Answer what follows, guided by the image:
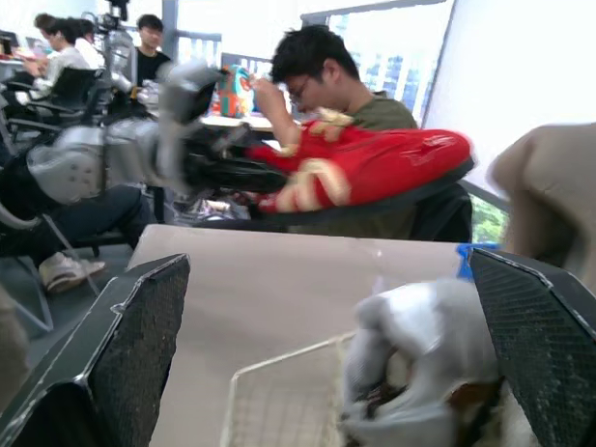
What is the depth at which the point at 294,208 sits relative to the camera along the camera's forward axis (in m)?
0.31

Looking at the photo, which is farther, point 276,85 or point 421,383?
point 276,85

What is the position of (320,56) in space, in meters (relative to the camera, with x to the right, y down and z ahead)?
(0.059, -0.445, 1.005)

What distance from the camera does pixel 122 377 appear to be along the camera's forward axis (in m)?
0.06

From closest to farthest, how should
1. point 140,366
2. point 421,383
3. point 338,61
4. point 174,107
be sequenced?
point 140,366 < point 421,383 < point 174,107 < point 338,61

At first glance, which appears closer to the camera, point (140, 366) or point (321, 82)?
point (140, 366)

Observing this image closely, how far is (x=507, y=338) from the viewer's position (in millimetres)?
84

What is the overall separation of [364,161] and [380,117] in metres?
0.72

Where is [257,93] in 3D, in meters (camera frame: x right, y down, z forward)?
(-0.107, -0.341, 0.990)

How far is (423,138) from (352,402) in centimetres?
17.7

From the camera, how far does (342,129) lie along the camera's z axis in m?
0.30

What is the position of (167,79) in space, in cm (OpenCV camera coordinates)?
(-10.9, -12.0, 31.4)

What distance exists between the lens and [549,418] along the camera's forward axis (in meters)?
0.07

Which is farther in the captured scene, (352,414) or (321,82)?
(321,82)

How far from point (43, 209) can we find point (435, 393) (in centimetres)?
39.1

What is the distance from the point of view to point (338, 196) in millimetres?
278

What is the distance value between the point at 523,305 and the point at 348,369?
0.11 meters

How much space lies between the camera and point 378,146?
0.880ft

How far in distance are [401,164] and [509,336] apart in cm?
18.7

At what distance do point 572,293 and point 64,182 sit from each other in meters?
0.41

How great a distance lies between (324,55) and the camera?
1.01 meters

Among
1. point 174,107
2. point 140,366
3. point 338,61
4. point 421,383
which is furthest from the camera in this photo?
point 338,61

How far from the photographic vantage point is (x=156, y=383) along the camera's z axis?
0.259 feet
